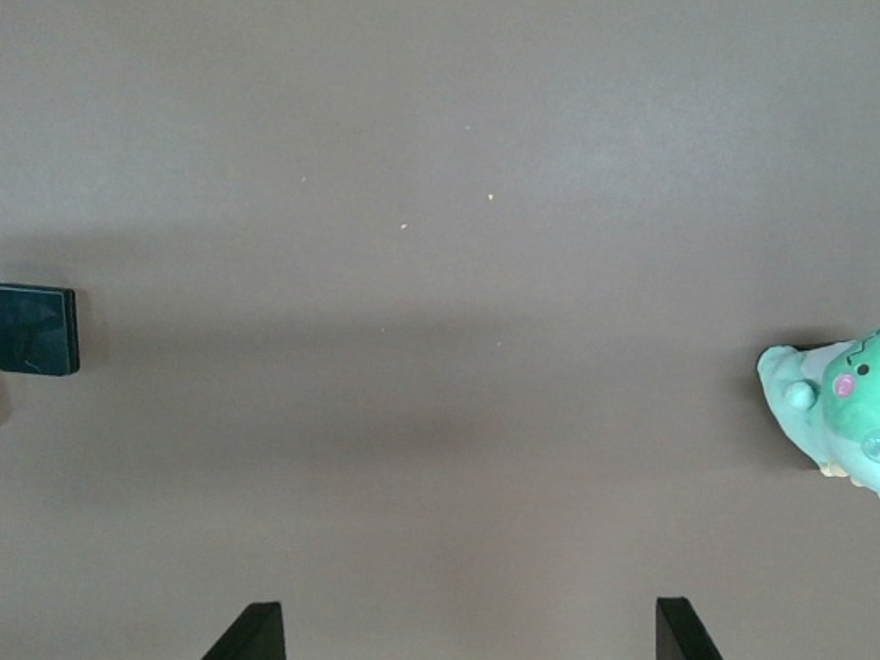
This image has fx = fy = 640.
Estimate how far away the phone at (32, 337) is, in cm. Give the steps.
True size ≈ 8.7 cm
Opposite edges: (32, 285), (32, 374)
Size in the image = 374 - 285 = 89 px
Distance = focal length × true size / size in the image = 640 × 8.7 / 89 = 62.6 cm
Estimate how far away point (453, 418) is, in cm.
61.8
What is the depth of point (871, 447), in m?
0.44
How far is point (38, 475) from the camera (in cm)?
65.2
